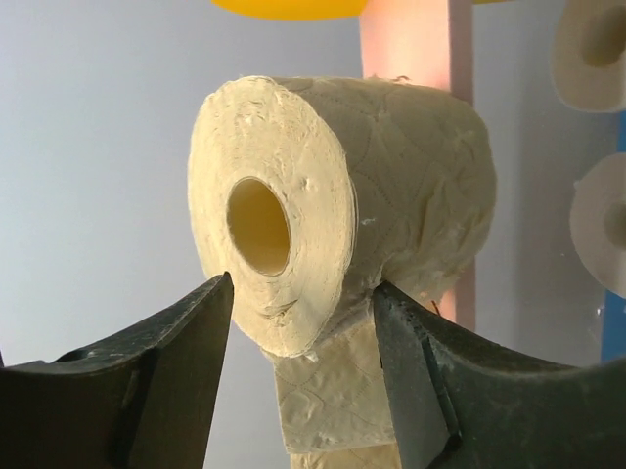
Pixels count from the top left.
The lateral correction needed for the loose-sheet roll at (332, 215) is to the right.
